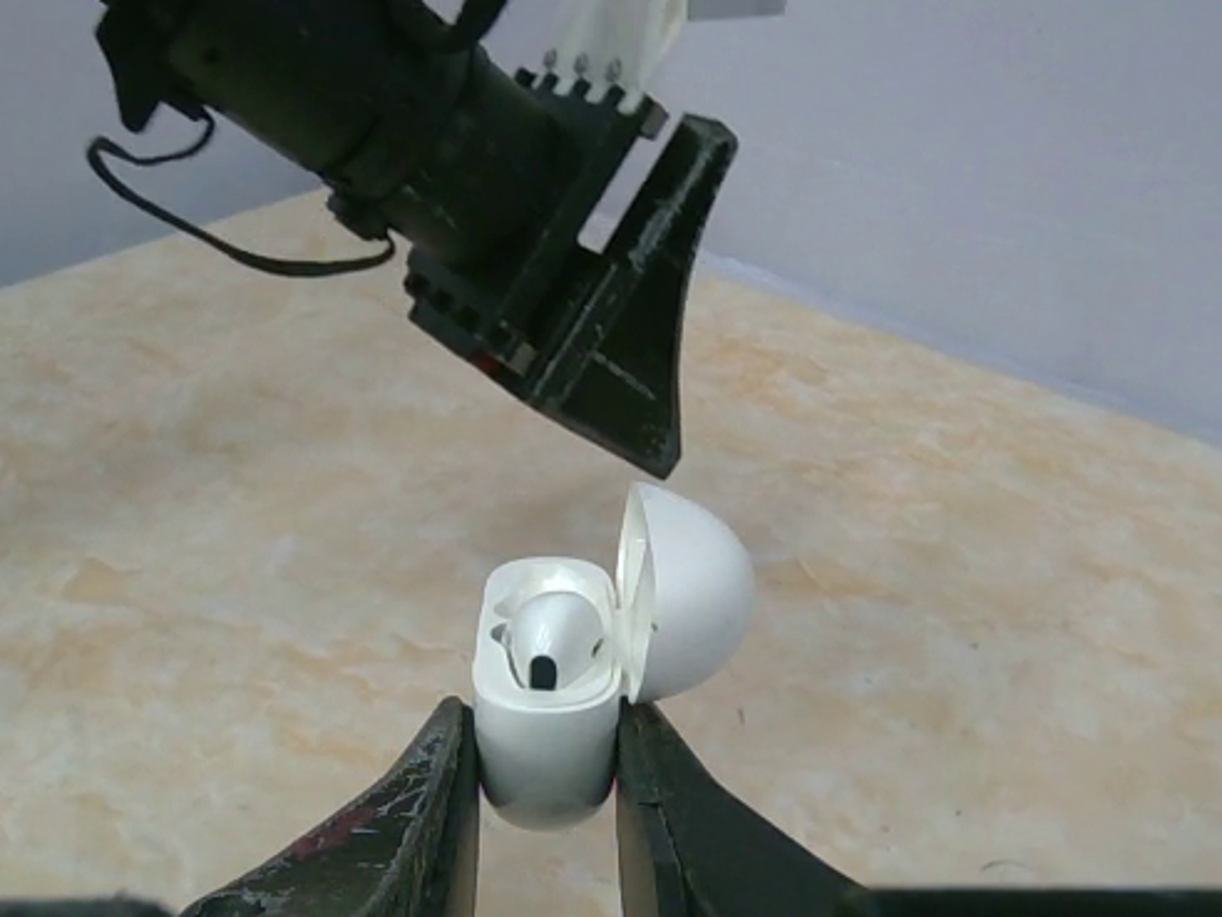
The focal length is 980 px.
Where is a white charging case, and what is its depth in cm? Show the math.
Position in the image: (676, 597)
Endpoints: (481, 761), (704, 510)
Size in pixels = √((704 - 481)² + (761 - 510)²) = 336 px
Physical size ≈ 4.6 cm
Distance = focal length × physical size / size in pixels = 980 × 4.6 / 336 = 13.4 cm
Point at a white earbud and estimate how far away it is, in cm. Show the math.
Position in the image: (555, 629)
Endpoints: (505, 641), (602, 641)
Size in pixels = 602 - 505 = 97 px
Physical size ≈ 1.3 cm
Distance = focal length × physical size / size in pixels = 980 × 1.3 / 97 = 13.1 cm
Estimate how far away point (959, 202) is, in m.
0.572
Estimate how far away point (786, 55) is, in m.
0.597
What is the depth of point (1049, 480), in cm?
50.2
